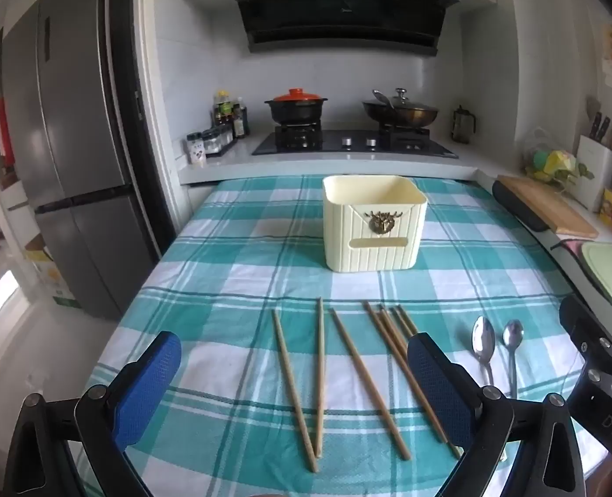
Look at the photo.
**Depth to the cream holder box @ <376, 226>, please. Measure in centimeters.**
About 39.8 cm from the camera.

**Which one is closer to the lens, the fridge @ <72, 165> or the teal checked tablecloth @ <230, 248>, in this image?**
It's the teal checked tablecloth.

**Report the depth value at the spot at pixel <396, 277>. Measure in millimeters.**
Approximately 435 mm.

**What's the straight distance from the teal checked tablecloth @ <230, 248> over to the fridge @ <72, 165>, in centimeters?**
Approximately 88.2 cm.

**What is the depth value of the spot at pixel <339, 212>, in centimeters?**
It's about 39.0 cm away.

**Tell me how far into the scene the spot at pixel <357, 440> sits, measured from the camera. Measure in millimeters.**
About 225 mm from the camera.

